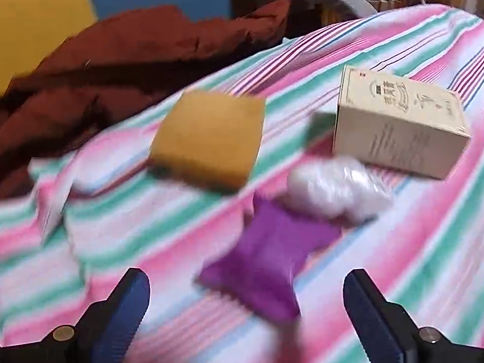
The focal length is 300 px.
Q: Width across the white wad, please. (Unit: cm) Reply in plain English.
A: Just about 3.7 cm.
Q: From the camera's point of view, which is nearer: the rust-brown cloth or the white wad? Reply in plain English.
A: The white wad is nearer the lens.
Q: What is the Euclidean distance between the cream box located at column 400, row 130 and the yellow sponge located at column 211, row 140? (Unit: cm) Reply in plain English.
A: Roughly 12.5 cm.
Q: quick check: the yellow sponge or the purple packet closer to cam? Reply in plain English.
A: Pretty sure it's the purple packet.
